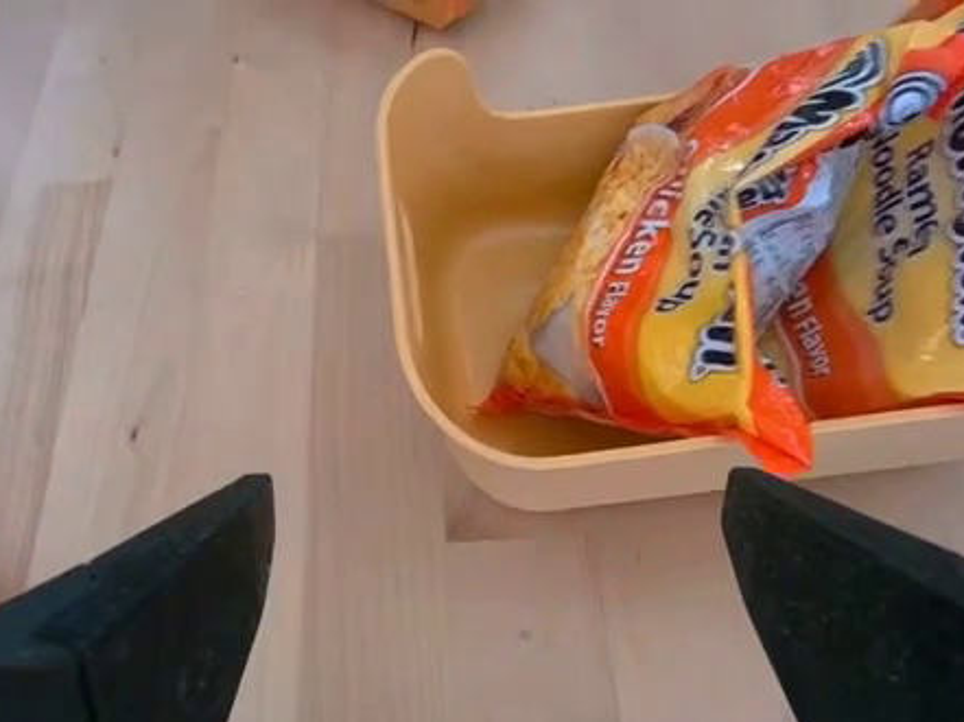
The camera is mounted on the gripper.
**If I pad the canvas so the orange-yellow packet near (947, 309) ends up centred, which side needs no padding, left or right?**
left

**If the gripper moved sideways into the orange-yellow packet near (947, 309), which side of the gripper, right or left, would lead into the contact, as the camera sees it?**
right

